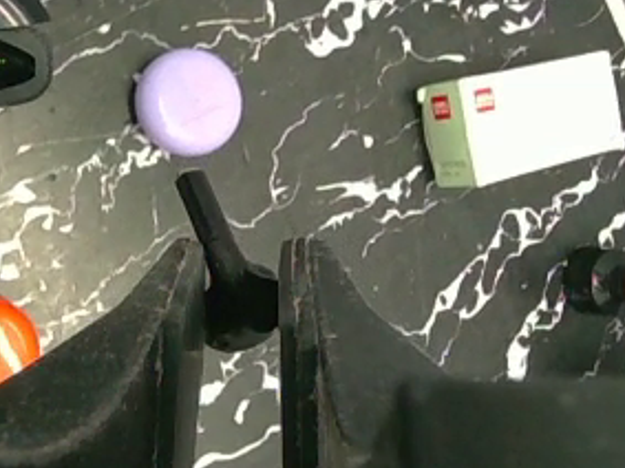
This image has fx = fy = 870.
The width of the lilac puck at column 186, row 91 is 1.9 in.
